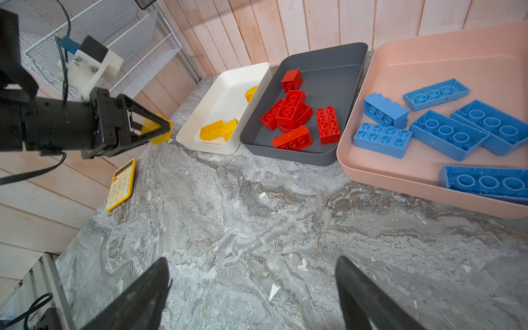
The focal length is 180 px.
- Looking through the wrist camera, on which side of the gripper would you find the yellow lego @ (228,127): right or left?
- Left
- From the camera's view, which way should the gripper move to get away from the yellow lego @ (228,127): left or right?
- Right
